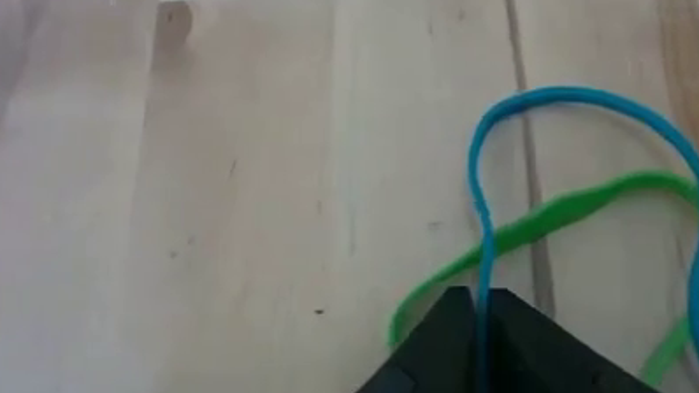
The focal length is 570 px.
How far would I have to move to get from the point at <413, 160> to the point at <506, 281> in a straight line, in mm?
around 33 mm
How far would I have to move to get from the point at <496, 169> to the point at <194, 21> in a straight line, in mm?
around 82 mm
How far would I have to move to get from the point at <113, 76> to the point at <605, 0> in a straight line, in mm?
around 118 mm
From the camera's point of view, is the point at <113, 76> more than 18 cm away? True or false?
false
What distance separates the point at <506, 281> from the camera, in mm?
around 110 mm
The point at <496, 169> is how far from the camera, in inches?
around 4.7 in
